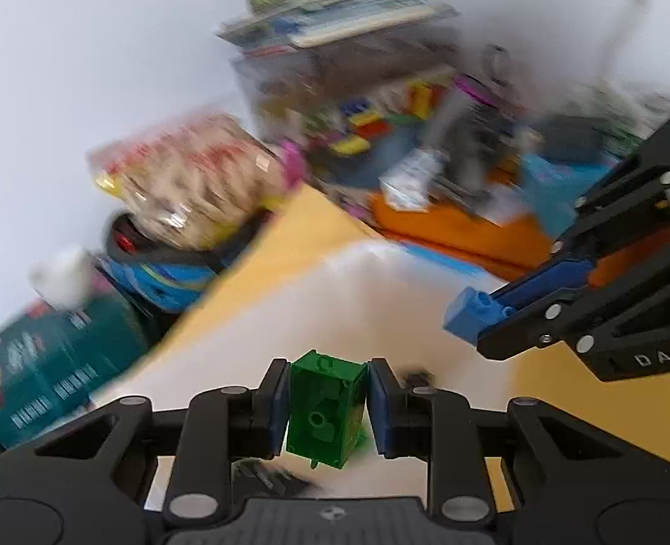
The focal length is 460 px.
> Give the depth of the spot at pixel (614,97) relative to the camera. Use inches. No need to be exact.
16
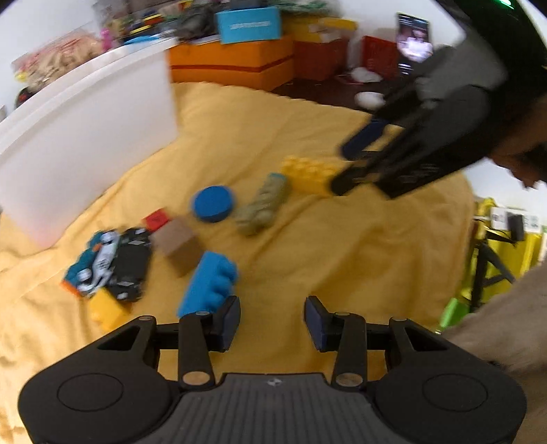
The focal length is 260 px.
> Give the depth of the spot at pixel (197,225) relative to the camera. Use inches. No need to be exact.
8
